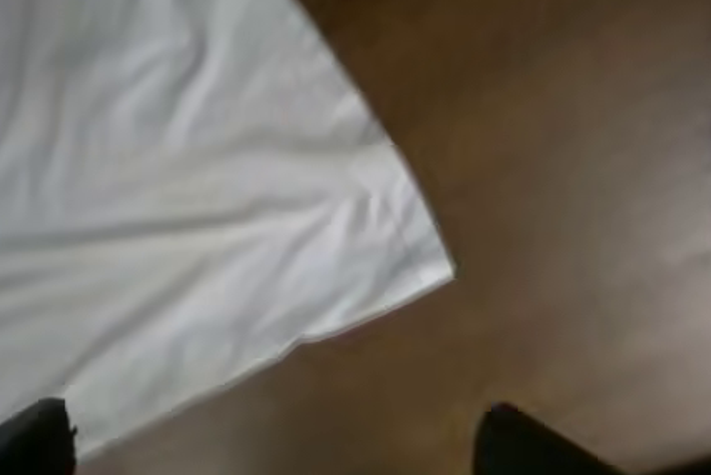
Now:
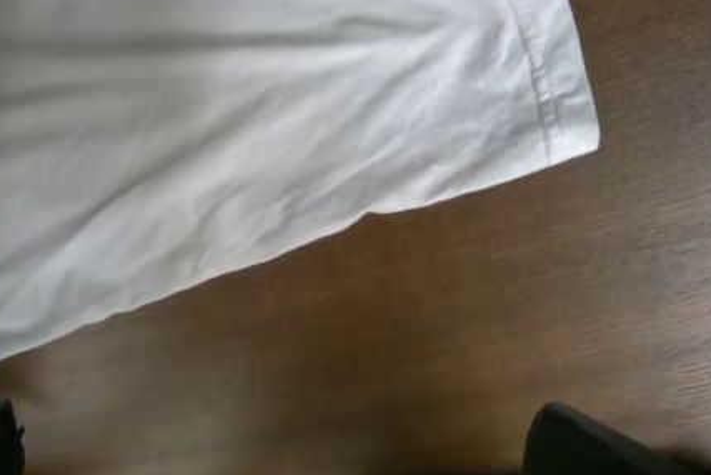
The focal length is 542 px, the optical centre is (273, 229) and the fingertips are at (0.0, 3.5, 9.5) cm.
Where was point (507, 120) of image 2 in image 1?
[386, 262]
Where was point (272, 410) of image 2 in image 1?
out of view
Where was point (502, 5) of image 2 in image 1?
[365, 184]
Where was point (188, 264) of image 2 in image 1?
[164, 396]
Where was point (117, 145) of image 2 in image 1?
[91, 311]
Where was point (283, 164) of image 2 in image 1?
[227, 311]
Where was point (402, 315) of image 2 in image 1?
[342, 409]
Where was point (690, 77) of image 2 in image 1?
[511, 220]
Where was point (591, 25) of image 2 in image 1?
[431, 192]
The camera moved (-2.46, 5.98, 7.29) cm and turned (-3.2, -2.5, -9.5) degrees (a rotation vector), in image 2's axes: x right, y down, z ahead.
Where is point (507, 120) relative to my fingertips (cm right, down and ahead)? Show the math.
Match in image 1: (386, 262)
Lens distortion: small
Without the rotation = (386, 262) rotated by (3.2, 2.5, 9.5) degrees = (406, 252)
Disparity in y = 252 - 120 = 132 px
Pixels from centre = 252 - 229 = 23 px
Depth = (focal length × move down - pixels from centre × move ahead) / disparity = (542 × 5.98 - 23 × 7.29) / 132 = (3241.16 - 167.67) / 132 = 3073.49 / 132 = 23.3 cm
Right of the camera = (x - centre x) × depth / focal length = (507 - 273) × 23.3 / 542 = 10.1 cm
Down from the camera = (y - centre y) × depth / focal length = (120 - 229) × 23.3 / 542 = -4.7 cm
Offset = (right, down, depth) - fingertips = (10.1, -4.7, 23.3) - (0.0, 3.5, 9.5) = (10.1, -8.2, 13.8) cm
Between the fingers? no
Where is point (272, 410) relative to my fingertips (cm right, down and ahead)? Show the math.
Match in image 1: out of view, so can't triangulate
Depth by eye ≈ 31.9 cm
Right of the camera = (x - centre x) × depth / focal length = (272 - 273) × 31.9 / 542 = -0.1 cm
Down from the camera = (y - centre y) × depth / focal length = (410 - 229) × 31.9 / 542 = 10.7 cm
Offset = (right, down, depth) - fingertips = (-0.1, 10.7, 31.9) - (0.0, 3.5, 9.5) = (-0.1, 7.2, 22.4) cm
Between the fingers? no
